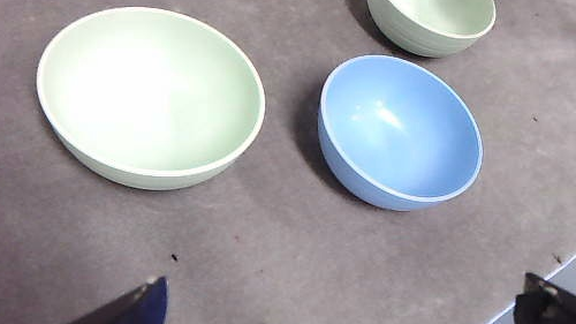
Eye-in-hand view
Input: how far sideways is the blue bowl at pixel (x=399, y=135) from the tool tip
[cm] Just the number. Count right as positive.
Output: +4.8
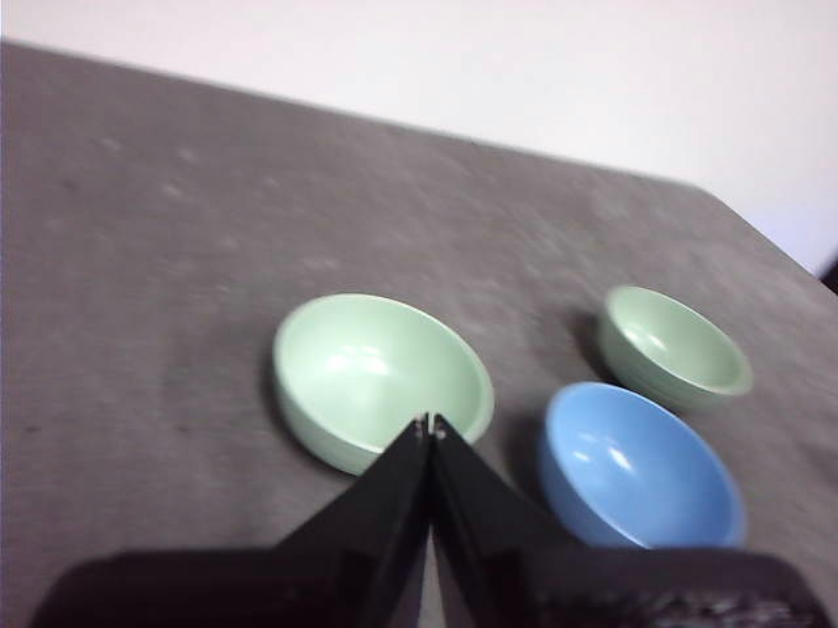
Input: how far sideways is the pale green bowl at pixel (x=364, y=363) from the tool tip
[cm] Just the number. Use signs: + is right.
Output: -4.5
